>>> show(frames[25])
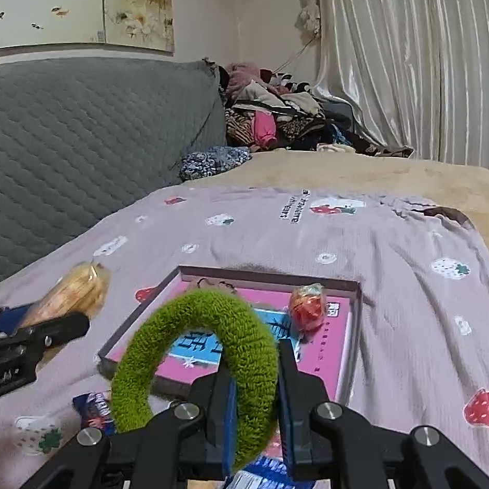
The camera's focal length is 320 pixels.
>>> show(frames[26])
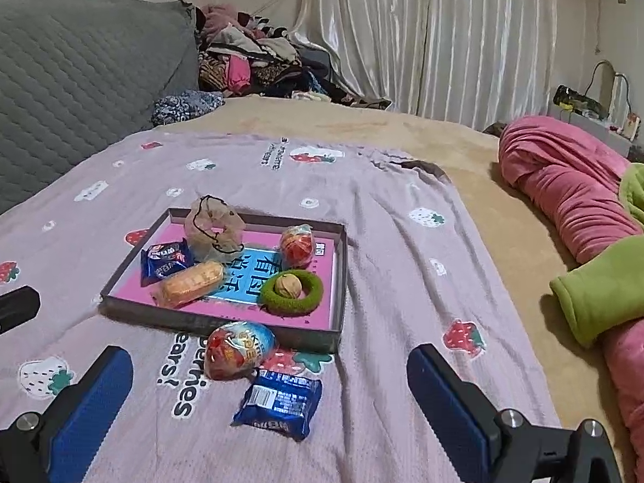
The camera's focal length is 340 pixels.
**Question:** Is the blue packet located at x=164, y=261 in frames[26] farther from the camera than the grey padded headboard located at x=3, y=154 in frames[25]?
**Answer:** No

